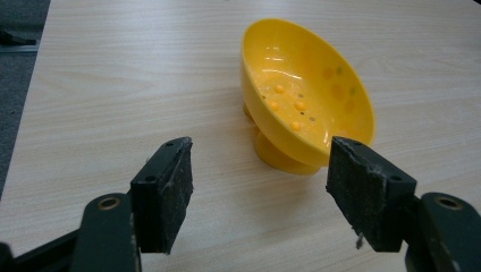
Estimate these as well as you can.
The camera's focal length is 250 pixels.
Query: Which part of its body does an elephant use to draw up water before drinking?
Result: An elephant uses its trunk to draw up water.
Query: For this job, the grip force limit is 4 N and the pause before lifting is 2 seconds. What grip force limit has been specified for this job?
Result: 4 N
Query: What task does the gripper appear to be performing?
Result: Reaching to grasp a yellow dish.
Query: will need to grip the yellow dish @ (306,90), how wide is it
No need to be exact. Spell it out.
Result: eighty millimetres
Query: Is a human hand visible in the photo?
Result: No, none is visible.
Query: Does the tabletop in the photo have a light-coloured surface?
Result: Yes, it does.
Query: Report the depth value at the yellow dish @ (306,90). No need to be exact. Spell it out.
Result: one hundred ninety-one millimetres
